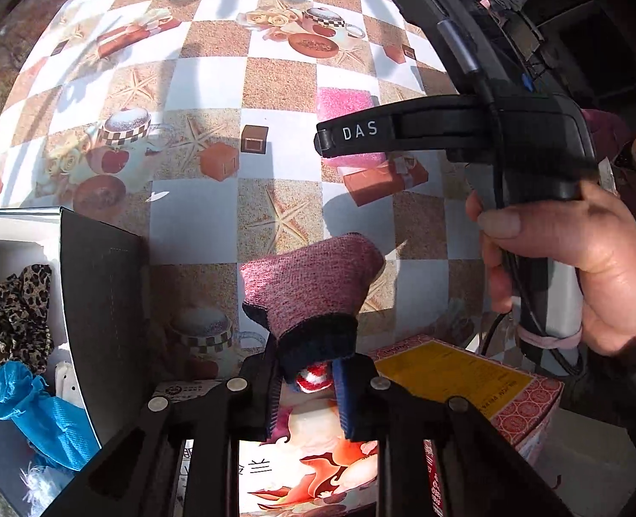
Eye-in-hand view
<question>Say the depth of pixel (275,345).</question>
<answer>96 mm.</answer>
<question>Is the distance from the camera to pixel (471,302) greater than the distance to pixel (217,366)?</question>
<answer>Yes.</answer>
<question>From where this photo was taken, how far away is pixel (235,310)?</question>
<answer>179 mm.</answer>
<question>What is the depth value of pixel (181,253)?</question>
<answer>167 mm.</answer>
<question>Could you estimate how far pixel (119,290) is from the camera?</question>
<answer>119 mm.</answer>
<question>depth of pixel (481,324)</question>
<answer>260 mm.</answer>
